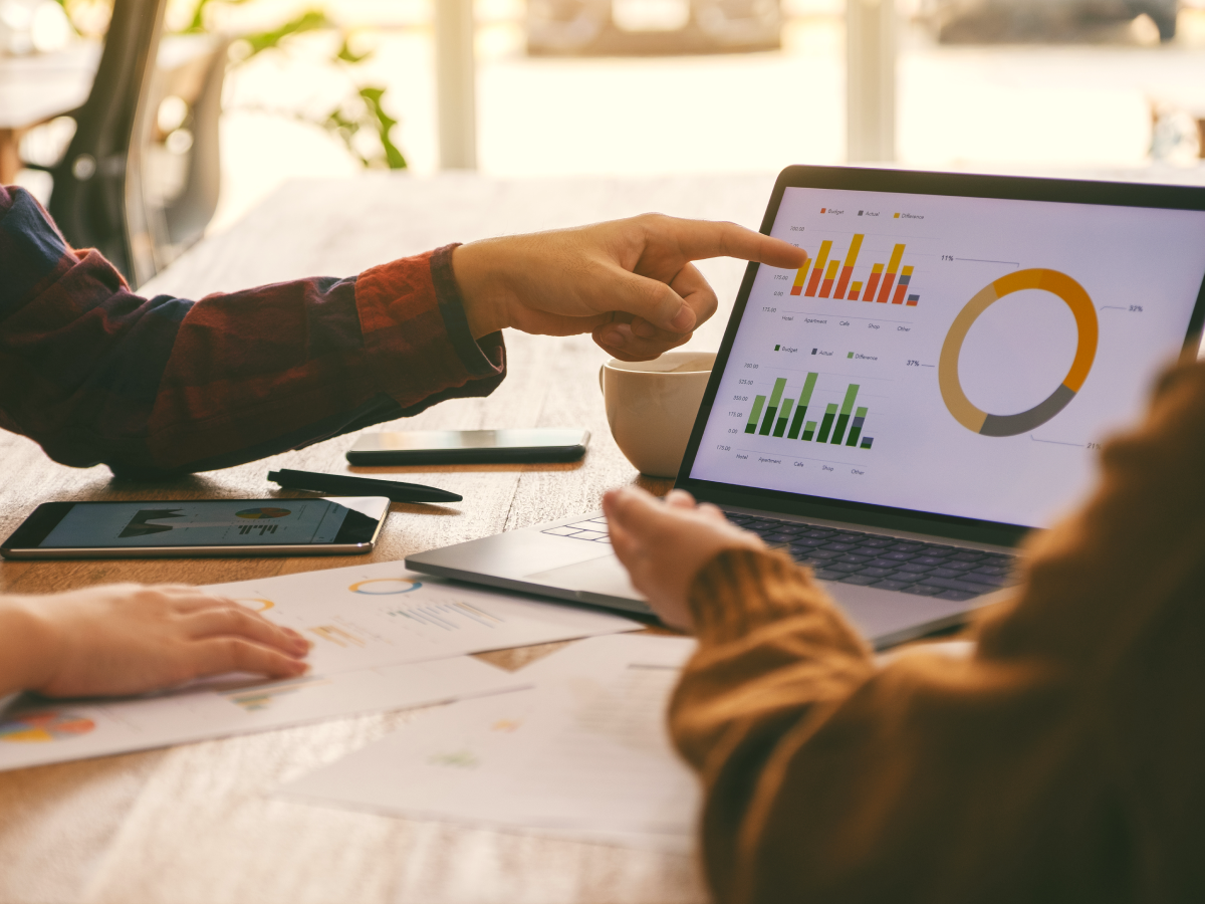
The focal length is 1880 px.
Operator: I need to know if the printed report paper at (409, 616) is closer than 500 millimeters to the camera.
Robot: No.
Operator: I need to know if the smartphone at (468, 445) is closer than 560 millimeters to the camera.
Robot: No.
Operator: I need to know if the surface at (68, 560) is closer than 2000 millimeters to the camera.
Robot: Yes.
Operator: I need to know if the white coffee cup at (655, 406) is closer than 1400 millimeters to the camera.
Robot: Yes.
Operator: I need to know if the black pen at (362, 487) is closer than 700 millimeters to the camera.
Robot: No.
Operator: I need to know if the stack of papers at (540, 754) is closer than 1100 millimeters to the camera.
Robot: Yes.
